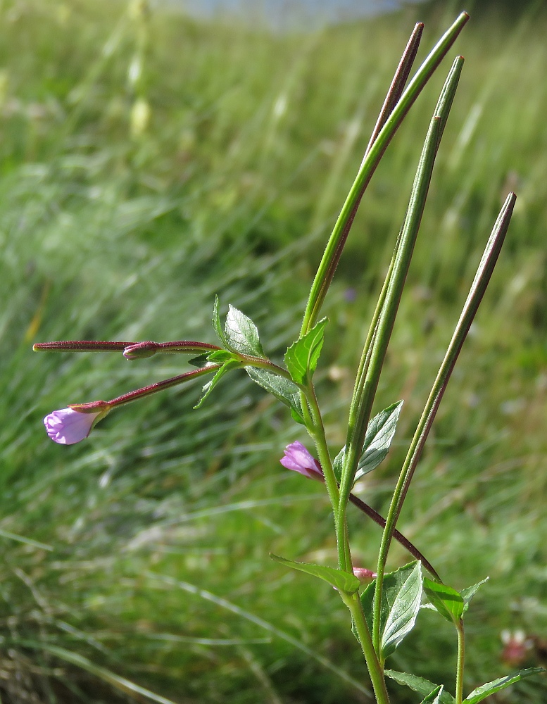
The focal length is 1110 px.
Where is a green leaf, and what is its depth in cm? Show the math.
Pixel: (396, 605)
Edges: (382, 658), (410, 562)
Size in pixels = √((410 − 382)² + (658 − 562)²) = 100 px
Actual size ≈ 1.5 cm
Depth = focal length × actual size / size in pixels = 1110 × 1.5 / 100 = 16.6 cm
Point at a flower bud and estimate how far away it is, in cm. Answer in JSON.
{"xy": [74, 422], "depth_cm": 15.5}
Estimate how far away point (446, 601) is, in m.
0.167
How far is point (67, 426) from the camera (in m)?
0.155
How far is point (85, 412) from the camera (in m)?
0.155
